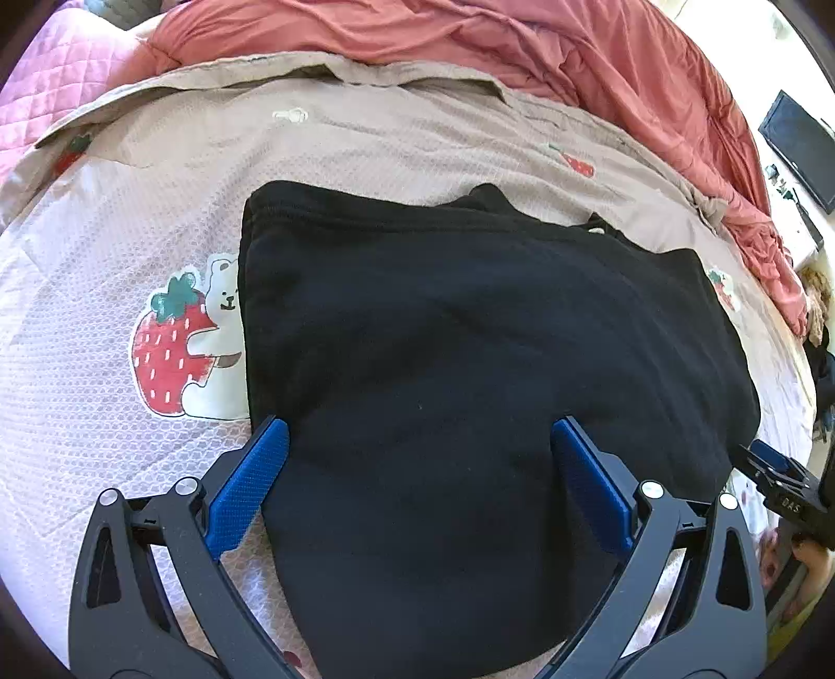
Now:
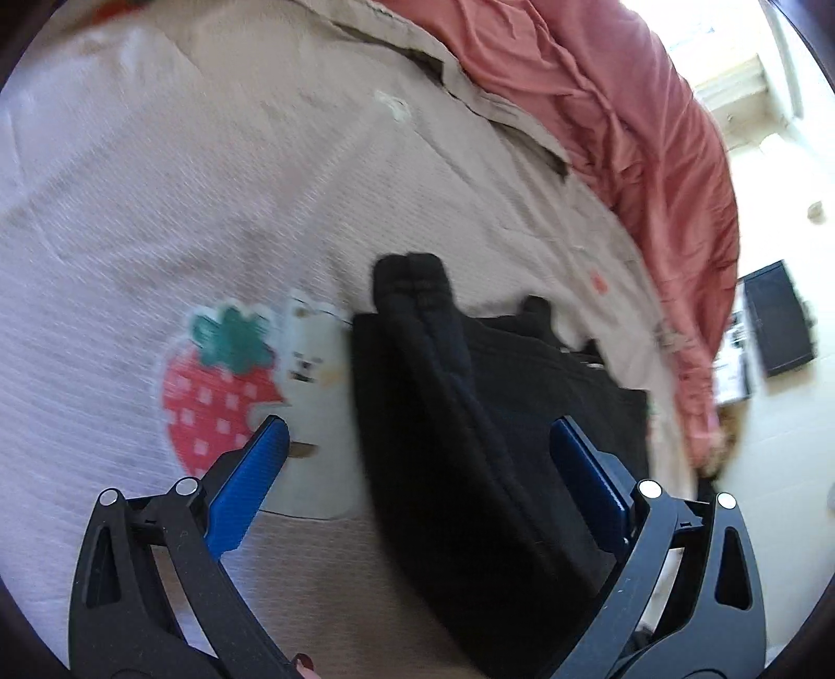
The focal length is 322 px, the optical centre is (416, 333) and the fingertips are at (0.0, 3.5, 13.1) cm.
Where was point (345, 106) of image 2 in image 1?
[247, 135]
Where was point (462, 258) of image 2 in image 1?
[374, 185]
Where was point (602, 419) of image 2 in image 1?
[633, 284]
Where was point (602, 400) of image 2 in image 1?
[624, 264]
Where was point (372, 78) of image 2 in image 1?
[268, 107]
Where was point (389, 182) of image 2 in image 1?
[290, 162]
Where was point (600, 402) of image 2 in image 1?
[621, 267]
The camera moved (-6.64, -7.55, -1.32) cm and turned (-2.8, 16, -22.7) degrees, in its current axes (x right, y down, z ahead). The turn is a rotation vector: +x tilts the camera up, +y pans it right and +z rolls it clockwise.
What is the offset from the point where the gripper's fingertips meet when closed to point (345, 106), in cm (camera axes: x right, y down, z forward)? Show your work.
Same point in image 1: (247, 135)
Lens distortion: too large to triangulate
Estimated depth ~ 16.6 cm
Right of the camera ~ -4.6 cm
Down from the camera ~ -14.6 cm
Offset = (right, down, depth) - fingertips = (-4.6, -14.6, 16.6) - (0.0, 3.5, 13.1) = (-4.6, -18.1, 3.5) cm
Between the fingers? no
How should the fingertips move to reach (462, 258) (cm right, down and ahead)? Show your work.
Same point in image 1: (374, 185)
Lens distortion: too large to triangulate
Estimated depth ~ 19.9 cm
Right of the camera = (x - centre x) * depth / focal length = (462 - 416) * 19.9 / 322 = 2.8 cm
Down from the camera = (y - centre y) * depth / focal length = (258 - 333) * 19.9 / 322 = -4.6 cm
Offset = (right, down, depth) - fingertips = (2.8, -4.6, 19.9) - (0.0, 3.5, 13.1) = (2.8, -8.1, 6.8) cm
Between the fingers? no
